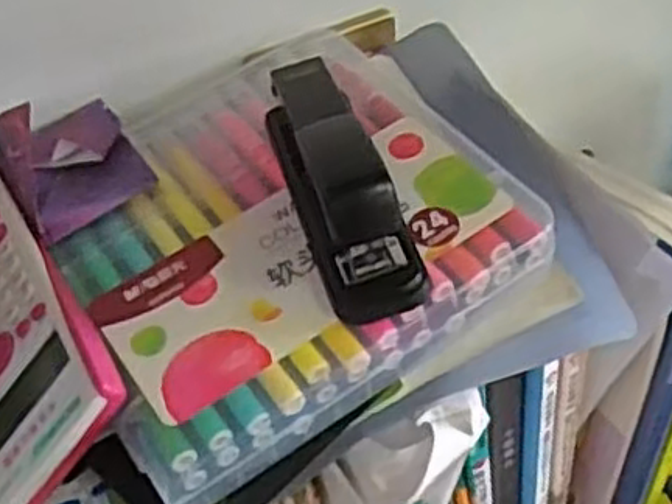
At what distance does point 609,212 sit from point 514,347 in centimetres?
9.8

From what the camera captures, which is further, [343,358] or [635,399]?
[635,399]

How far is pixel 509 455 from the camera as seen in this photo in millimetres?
539

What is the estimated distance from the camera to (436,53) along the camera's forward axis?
1.683 feet

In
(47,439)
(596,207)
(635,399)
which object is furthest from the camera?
(635,399)

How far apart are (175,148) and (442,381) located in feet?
0.551

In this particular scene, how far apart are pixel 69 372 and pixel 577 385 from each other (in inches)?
10.53

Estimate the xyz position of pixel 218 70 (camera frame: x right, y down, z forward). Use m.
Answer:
(-0.059, -0.091, 0.503)

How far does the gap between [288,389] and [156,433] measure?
0.052m

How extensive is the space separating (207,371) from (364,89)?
0.545ft

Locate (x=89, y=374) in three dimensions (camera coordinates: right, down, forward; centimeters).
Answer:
(-9.1, 4.5, 37.0)

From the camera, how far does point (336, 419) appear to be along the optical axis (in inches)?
15.25

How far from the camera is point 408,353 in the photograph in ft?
1.308

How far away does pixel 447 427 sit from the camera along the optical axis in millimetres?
392

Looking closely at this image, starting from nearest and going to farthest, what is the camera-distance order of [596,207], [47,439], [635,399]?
[47,439]
[596,207]
[635,399]

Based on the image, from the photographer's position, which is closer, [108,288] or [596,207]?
[108,288]

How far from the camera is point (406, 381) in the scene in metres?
0.412

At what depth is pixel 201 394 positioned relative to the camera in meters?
0.368

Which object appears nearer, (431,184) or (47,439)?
(47,439)

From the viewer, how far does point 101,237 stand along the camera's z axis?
0.438 metres

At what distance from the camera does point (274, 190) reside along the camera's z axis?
0.438m

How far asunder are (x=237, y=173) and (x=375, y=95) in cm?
7.5

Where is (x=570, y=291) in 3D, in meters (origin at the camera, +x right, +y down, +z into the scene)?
(0.099, 0.017, 0.423)
